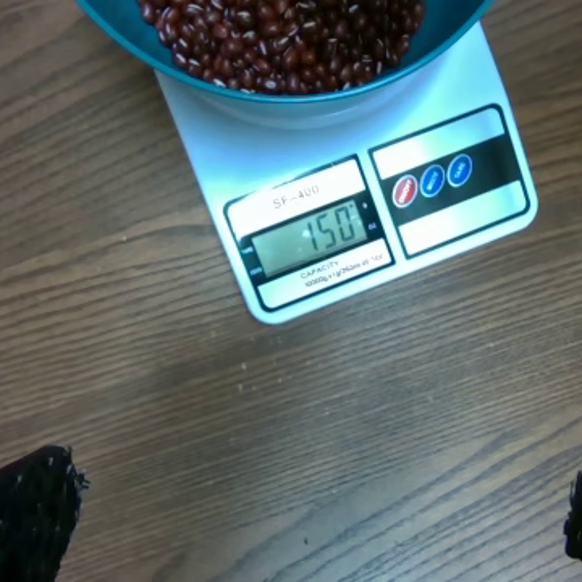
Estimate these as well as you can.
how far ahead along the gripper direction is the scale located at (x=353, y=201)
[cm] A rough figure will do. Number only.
17
